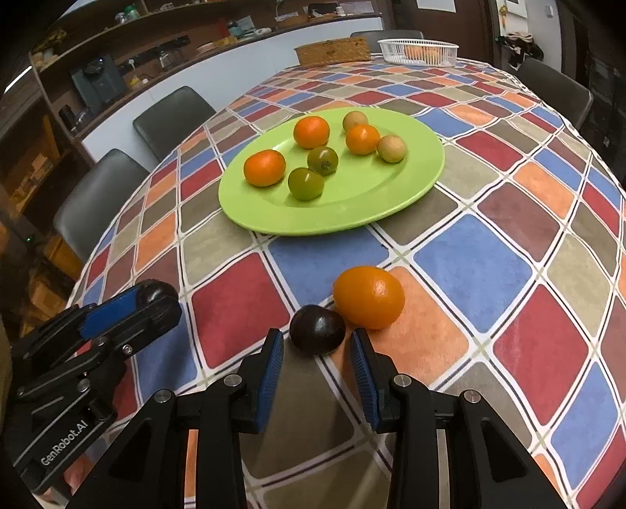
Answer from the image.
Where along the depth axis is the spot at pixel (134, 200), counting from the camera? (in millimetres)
359 mm

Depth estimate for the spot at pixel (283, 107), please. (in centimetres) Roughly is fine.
39 cm

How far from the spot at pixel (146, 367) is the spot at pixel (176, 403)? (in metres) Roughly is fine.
0.13 m

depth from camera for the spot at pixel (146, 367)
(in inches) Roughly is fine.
6 in

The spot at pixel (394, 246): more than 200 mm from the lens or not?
no

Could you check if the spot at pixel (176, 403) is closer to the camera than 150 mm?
yes

